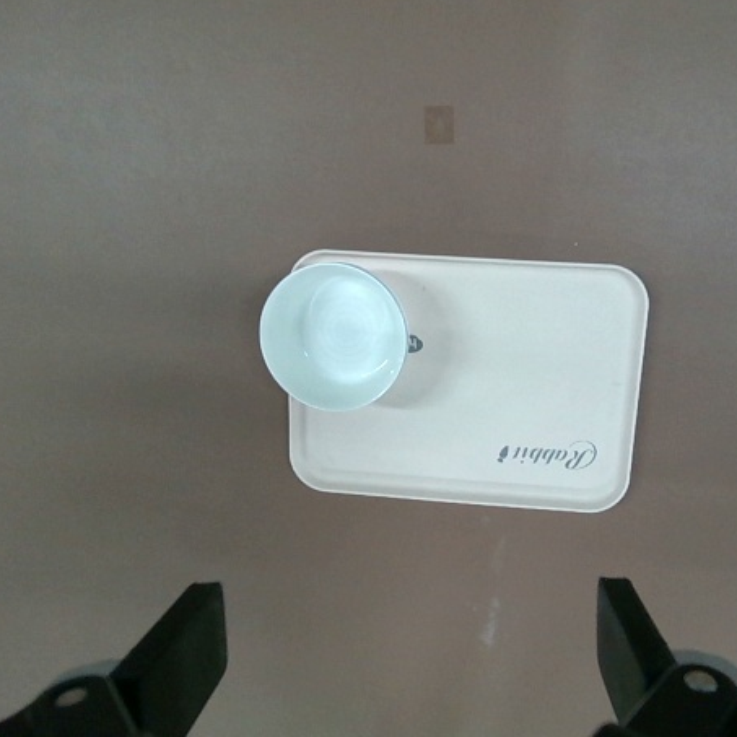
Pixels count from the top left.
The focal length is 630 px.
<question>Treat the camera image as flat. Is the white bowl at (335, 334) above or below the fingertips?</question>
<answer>above</answer>
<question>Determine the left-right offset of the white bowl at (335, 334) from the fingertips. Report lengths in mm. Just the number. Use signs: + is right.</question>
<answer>-91</answer>
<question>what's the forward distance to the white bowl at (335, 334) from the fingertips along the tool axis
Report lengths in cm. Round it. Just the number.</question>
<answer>38</answer>
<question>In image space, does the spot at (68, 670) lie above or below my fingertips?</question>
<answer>below</answer>
